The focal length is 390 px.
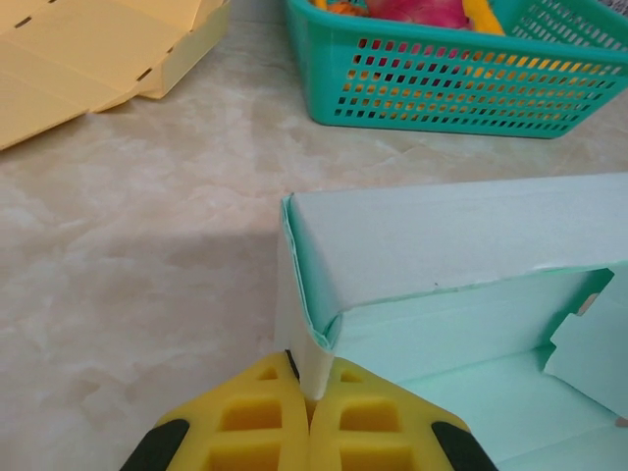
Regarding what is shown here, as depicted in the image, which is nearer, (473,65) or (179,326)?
(179,326)

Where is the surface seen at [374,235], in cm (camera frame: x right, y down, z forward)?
(1.4, -0.1, 8.2)

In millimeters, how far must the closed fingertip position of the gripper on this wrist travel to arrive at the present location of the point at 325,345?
29

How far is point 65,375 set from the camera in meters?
0.182

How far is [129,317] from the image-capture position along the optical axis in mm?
206

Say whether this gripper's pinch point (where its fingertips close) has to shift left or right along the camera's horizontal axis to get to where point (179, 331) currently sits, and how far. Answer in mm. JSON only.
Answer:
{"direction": "left", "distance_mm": 69}

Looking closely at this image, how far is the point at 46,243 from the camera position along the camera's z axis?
0.745ft

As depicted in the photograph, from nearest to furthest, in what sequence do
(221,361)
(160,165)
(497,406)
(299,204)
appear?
(299,204), (497,406), (221,361), (160,165)

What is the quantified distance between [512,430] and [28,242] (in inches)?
10.81

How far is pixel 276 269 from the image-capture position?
243mm

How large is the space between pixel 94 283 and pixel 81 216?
0.054m

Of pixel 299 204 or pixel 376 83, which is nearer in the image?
pixel 299 204

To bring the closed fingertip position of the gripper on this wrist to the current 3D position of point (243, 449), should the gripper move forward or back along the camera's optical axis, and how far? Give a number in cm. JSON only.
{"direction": "back", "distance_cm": 3.6}

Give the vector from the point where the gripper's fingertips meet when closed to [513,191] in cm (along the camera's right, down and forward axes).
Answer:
(5.4, -4.7, 0.8)

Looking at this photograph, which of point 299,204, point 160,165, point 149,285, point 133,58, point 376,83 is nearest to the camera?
point 299,204

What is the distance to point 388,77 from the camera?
1.031ft

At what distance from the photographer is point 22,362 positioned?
18.3 centimetres

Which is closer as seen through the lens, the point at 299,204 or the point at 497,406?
the point at 299,204

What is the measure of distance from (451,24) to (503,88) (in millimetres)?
73

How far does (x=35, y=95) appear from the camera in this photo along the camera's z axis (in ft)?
1.028

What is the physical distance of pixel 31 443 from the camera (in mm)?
163

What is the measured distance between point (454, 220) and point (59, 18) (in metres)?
0.456

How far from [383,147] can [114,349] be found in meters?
0.267

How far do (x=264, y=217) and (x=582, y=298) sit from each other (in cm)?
18.7

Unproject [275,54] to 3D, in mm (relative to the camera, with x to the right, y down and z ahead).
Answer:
(-36, -209, 435)

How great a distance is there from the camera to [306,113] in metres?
0.366

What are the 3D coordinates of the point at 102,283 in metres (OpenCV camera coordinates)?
(-0.116, 0.025, 0.217)
